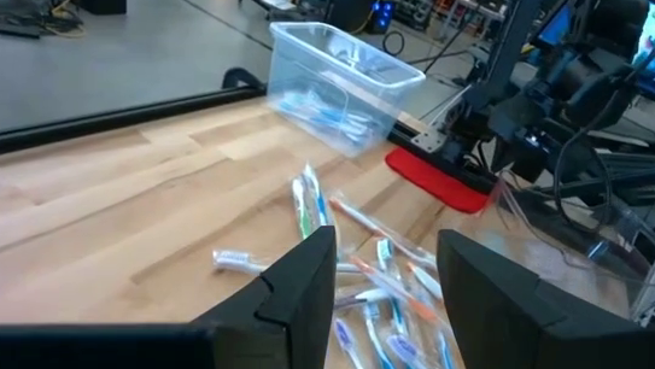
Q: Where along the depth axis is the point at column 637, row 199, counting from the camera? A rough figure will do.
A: 0.7 metres
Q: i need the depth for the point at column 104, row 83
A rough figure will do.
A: 2.2 metres
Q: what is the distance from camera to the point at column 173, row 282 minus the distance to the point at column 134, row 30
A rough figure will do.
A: -2.5 metres
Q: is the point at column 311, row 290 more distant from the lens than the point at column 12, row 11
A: no
